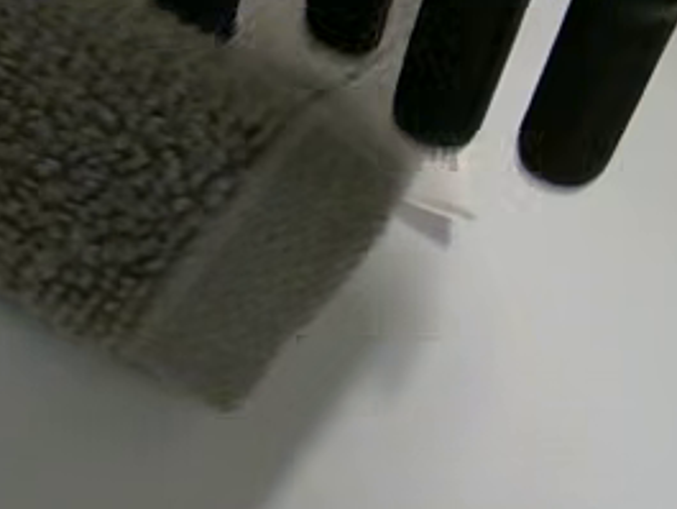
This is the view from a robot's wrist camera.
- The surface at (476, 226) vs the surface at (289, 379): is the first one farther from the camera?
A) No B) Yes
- B
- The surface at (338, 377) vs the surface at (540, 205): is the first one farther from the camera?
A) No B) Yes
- A
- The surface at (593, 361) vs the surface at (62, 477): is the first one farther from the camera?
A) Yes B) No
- A
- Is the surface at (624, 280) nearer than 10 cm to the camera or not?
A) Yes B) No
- B
